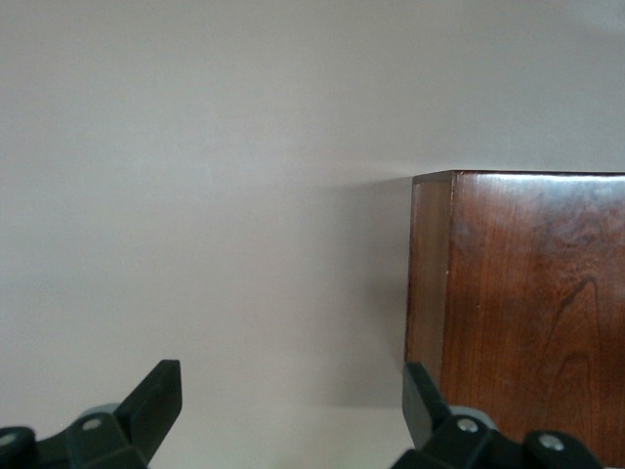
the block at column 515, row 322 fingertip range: 35.3 centimeters
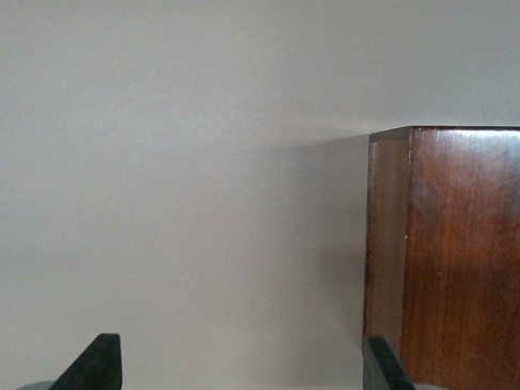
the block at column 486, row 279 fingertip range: 35.4 centimeters
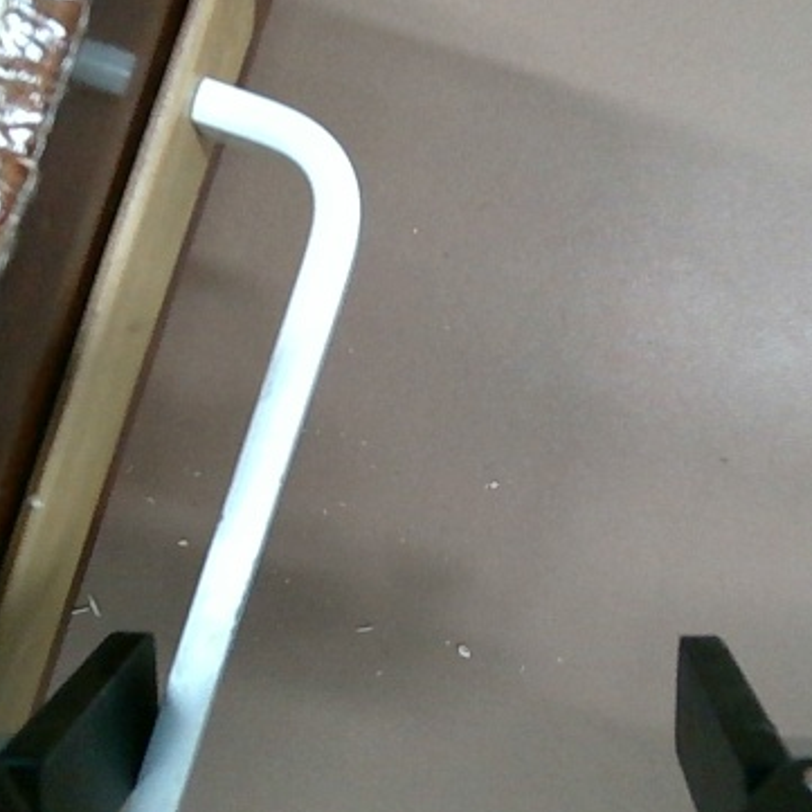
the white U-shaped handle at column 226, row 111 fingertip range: 10.8 centimeters
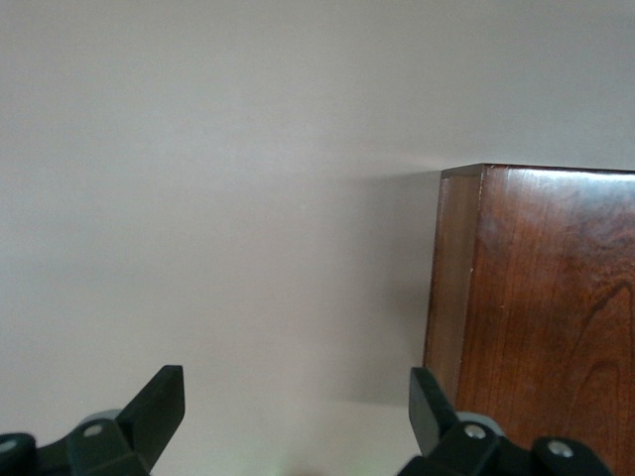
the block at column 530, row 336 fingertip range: 34.9 centimeters
